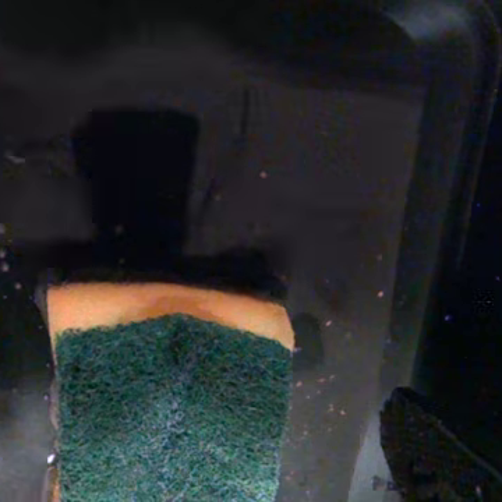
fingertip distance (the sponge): 1.1 cm
